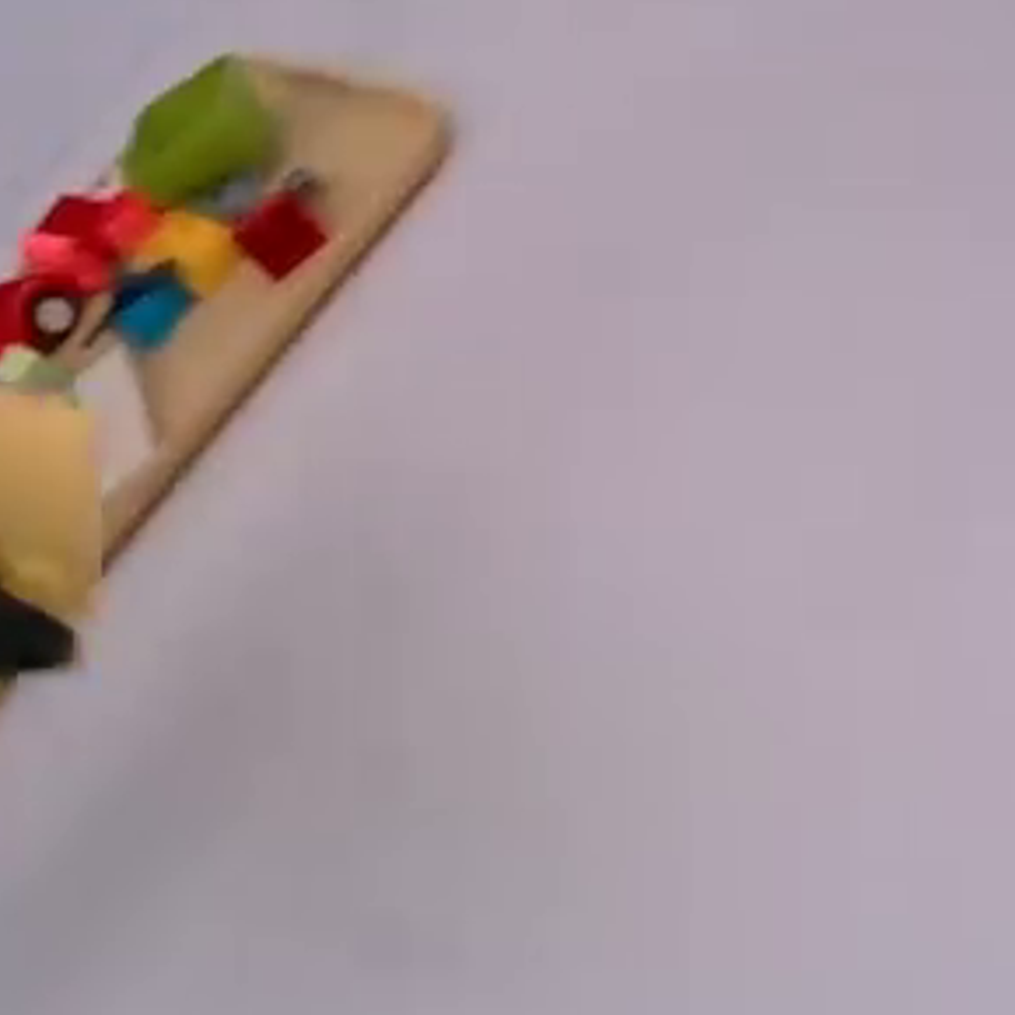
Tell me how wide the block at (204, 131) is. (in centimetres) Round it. Around 8 centimetres, I'd say.
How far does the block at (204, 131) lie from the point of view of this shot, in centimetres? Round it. Close to 65 centimetres.
